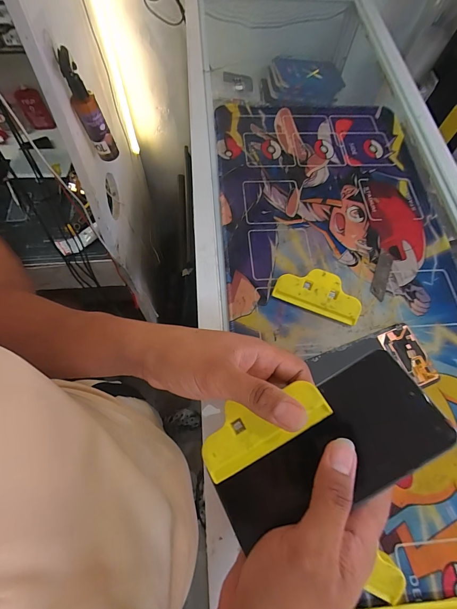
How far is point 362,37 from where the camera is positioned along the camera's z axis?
693 millimetres

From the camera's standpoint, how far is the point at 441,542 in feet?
0.880

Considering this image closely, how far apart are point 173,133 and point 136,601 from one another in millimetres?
1033

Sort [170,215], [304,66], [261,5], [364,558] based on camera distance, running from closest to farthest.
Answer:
[364,558] → [261,5] → [304,66] → [170,215]

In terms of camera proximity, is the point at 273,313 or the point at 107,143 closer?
the point at 273,313

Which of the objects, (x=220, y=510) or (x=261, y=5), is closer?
(x=220, y=510)

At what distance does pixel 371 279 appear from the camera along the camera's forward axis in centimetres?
37.2

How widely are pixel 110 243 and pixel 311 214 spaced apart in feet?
1.429

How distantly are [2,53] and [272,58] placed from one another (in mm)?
593

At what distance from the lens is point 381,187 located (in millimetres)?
432

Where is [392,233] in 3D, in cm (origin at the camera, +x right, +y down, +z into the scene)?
(21.5, -9.4, 39.5)

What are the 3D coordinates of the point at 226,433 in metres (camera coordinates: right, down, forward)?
(-0.002, 0.097, 0.227)

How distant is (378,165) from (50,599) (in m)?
0.555

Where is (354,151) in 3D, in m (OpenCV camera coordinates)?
(0.190, -0.231, 0.455)

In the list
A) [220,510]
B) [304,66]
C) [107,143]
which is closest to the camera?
[220,510]

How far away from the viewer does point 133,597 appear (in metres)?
0.209

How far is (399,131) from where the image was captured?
47.5 cm

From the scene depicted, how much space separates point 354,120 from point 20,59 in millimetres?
662

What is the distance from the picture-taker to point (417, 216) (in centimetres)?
41.4

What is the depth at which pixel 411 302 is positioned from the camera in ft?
1.188

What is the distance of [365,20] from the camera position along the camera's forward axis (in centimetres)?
59.1

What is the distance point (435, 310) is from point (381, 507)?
25.3 cm

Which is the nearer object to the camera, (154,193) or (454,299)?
(454,299)
